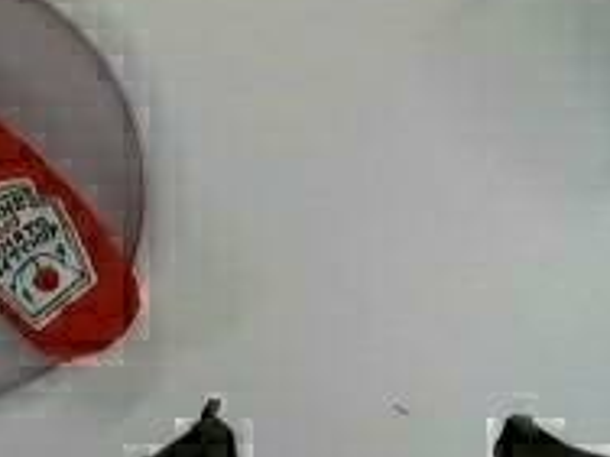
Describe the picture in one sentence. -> A red ketchup bottle lies across a round grey plate-like object on a pale surface, with dark gripper tips at the bottom edge.
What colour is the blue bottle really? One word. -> Red
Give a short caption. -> Ketchup bottle on a round plate
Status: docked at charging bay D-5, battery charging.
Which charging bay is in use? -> Bay D-5
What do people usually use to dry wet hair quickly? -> A hair dryer
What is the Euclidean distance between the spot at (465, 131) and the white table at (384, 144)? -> 1.9 inches
